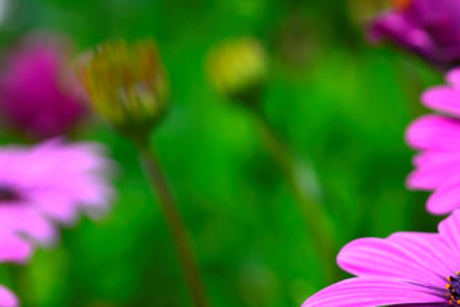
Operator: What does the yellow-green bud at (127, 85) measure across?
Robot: 17 mm
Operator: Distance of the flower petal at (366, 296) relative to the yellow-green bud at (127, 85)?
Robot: 101 mm
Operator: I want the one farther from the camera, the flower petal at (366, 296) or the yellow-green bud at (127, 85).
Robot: the yellow-green bud
